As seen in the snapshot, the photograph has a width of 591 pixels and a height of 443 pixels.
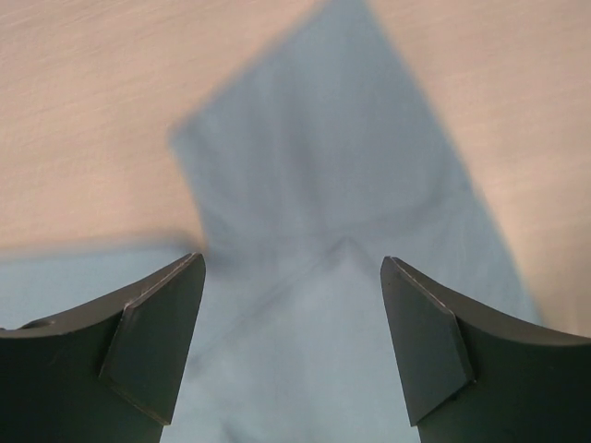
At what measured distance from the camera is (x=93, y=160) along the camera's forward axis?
334 millimetres

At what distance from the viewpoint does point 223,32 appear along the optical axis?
303mm

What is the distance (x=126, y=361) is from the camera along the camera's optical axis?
0.09 m

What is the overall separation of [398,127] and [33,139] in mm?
338

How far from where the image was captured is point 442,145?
28.1cm

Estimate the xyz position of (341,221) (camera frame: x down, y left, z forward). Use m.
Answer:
(0.000, -0.037, 0.299)

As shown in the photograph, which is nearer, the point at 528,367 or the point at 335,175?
the point at 528,367

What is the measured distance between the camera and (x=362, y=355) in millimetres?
307

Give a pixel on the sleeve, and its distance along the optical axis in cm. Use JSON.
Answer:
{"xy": [314, 185], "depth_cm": 30.1}

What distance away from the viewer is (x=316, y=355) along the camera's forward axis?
0.31 metres

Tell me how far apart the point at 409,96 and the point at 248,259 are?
0.19m

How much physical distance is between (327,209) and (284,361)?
13.9 cm

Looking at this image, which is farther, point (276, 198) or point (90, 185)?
point (90, 185)

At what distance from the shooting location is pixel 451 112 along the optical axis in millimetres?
278

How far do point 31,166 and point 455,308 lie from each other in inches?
15.71

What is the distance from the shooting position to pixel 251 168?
30.9 cm

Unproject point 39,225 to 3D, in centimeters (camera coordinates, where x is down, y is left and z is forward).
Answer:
(0.4, 25.2, 35.1)

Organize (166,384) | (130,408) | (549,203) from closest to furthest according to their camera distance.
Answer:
(130,408) → (166,384) → (549,203)
